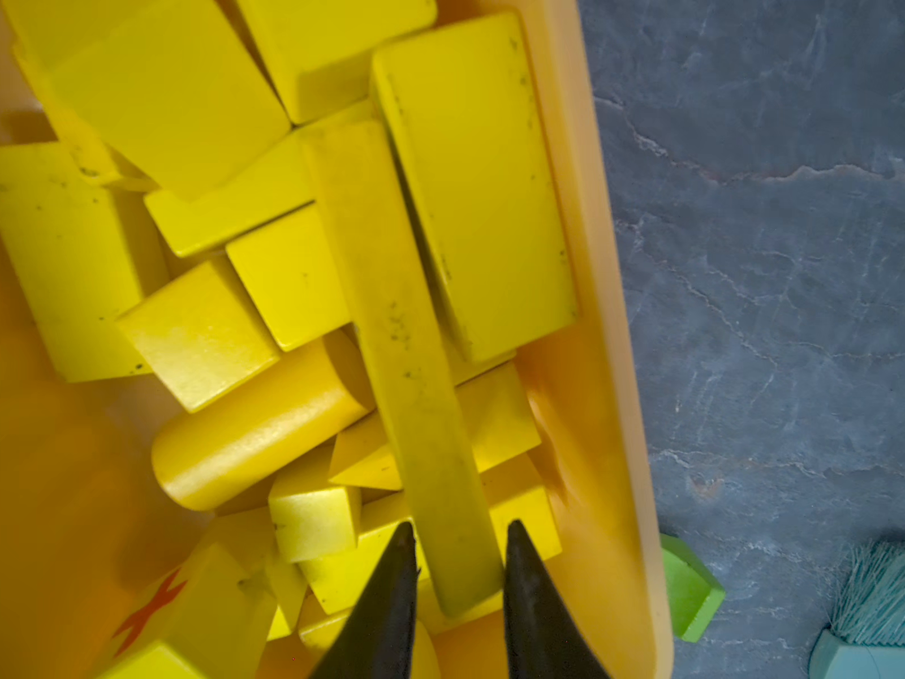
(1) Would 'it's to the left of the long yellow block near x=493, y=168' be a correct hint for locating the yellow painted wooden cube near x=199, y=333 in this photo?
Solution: yes
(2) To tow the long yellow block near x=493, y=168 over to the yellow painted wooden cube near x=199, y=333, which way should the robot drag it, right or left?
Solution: left
